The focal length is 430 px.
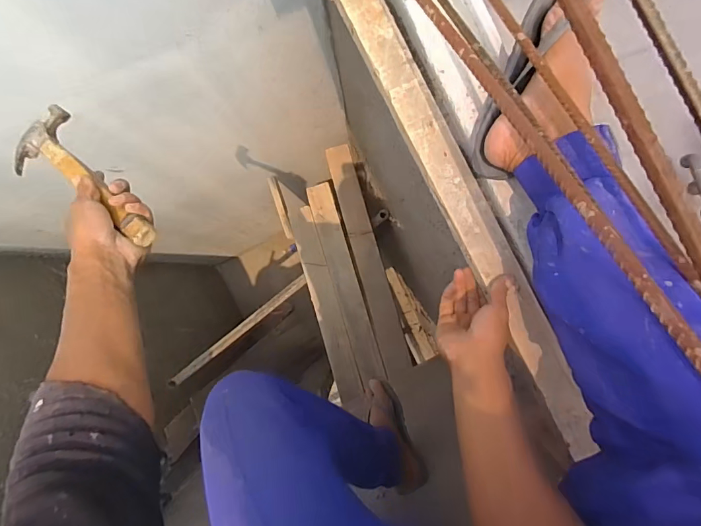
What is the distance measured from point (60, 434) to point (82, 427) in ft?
0.05

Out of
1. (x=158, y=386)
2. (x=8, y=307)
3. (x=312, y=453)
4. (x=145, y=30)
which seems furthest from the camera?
(x=158, y=386)

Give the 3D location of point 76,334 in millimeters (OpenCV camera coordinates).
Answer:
(-256, 67, 413)

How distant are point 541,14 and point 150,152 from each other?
5.233 ft

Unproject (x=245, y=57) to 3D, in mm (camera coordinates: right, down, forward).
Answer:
(-260, -514, 1084)

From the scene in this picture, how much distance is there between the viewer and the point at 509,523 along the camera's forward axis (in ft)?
1.24

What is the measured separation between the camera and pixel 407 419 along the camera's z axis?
68.54 inches

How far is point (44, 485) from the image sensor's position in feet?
1.03

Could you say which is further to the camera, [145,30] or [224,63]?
[224,63]

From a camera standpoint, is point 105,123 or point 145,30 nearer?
point 145,30

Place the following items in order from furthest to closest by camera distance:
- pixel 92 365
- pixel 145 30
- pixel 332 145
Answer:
pixel 332 145 → pixel 145 30 → pixel 92 365

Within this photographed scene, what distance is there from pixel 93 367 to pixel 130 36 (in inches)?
30.79

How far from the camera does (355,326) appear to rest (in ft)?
5.92

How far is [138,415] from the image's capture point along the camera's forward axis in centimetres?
38.6

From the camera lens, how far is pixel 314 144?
1.83 m

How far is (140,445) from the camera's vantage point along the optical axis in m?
0.37

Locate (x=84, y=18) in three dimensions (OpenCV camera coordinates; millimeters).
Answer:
(-491, -454, 816)

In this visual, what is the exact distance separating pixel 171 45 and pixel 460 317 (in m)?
0.84

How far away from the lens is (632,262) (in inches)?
10.54

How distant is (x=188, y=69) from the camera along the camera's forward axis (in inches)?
40.74

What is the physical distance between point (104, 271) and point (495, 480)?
0.45 metres

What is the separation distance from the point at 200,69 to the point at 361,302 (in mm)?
1070
